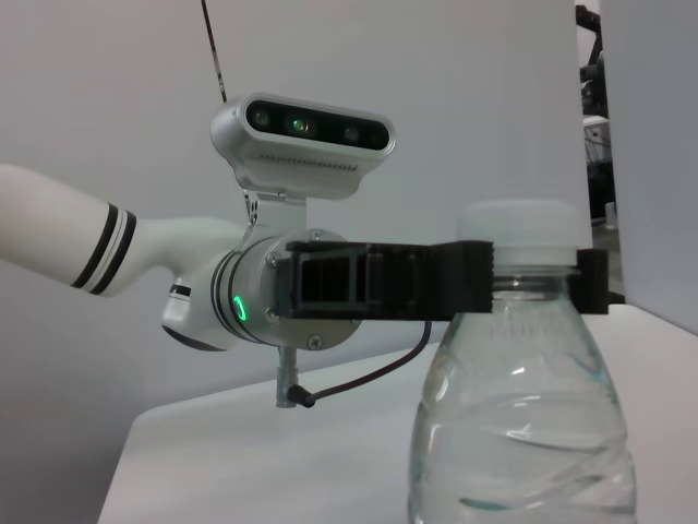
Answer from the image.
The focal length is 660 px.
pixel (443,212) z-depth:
78.9 cm
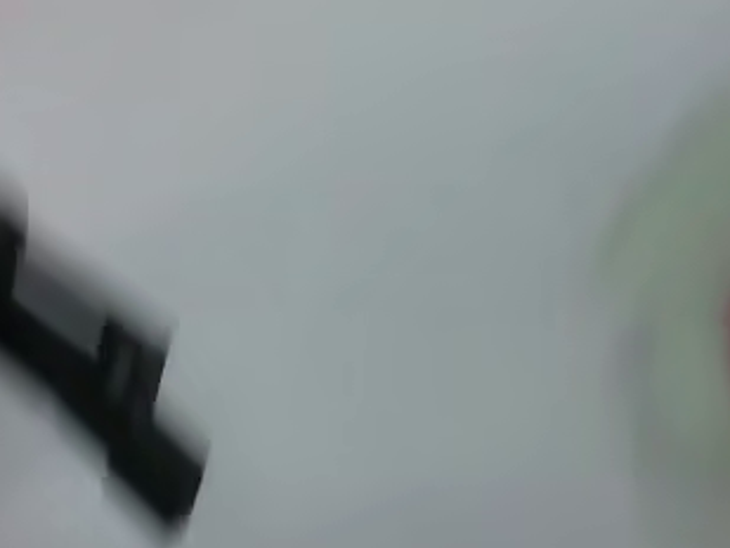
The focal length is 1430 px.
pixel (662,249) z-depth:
39.3 cm
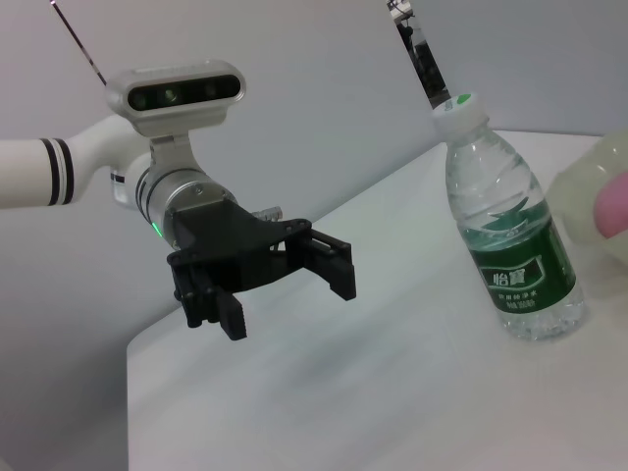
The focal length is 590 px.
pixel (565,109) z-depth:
71.0 cm
